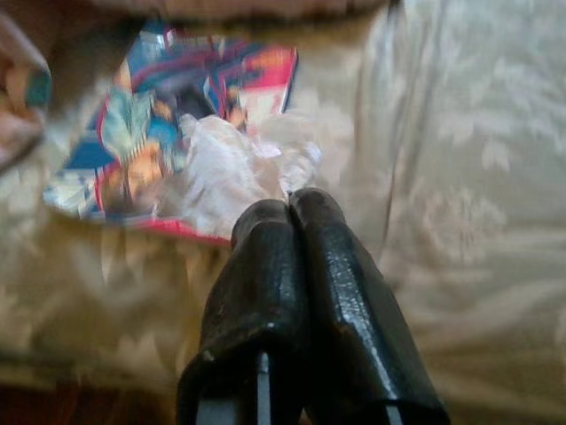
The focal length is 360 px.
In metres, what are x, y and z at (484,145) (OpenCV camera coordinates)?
(0.163, -0.055, 0.290)

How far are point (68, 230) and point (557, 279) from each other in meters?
0.334

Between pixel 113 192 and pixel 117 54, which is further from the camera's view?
pixel 117 54

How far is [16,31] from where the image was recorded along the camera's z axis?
27.7cm

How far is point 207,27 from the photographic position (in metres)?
0.355

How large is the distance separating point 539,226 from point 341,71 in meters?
0.208

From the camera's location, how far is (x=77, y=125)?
29.7cm

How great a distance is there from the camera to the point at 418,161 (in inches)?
11.11

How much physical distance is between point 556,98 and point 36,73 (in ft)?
1.451

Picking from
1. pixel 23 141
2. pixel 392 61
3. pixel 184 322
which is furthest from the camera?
pixel 392 61

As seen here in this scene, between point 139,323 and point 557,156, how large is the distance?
0.338 metres

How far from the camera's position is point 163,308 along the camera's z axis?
0.241 metres

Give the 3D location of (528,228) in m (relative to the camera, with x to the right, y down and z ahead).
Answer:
(0.172, 0.011, 0.252)

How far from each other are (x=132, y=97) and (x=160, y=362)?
215mm

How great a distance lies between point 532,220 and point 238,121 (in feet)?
0.763

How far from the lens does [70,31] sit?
31.2 cm

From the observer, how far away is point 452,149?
0.288m

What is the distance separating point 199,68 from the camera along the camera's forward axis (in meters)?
0.329

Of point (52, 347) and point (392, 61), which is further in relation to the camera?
point (392, 61)

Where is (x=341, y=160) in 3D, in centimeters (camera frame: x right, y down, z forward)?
(4.5, -4.1, 28.0)

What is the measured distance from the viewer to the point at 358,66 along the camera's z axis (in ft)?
1.119

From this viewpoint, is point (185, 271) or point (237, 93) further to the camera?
point (237, 93)

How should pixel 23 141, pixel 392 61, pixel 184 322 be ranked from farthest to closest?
1. pixel 392 61
2. pixel 23 141
3. pixel 184 322
